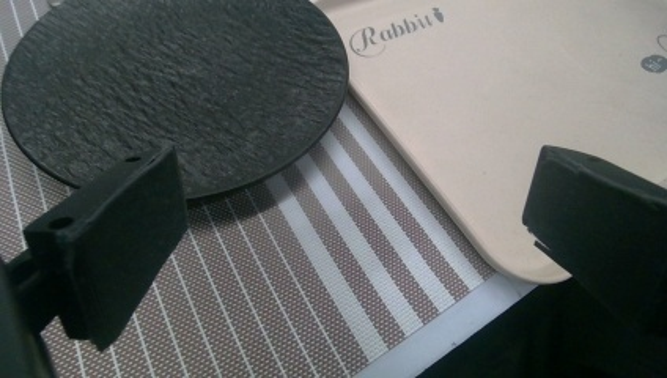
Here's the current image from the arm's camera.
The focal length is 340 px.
Q1. is the plate @ [180, 81] closer than 600 mm to the camera
Return a boolean.
A1. true

Q2. What's the 3D distance the plate @ [180, 81] to the placemat @ [315, 268]? No need to be exact.
A2. 156 mm

Q3. What's the camera depth reading for the placemat @ [315, 268]? No need to be exact.
A3. 185 mm

Q4. From where this photo was taken, how far away is point [261, 222]? No need to be exact.
A4. 196 mm

Q5. Point [294, 207] or point [386, 336], farther from camera?
A5. point [294, 207]

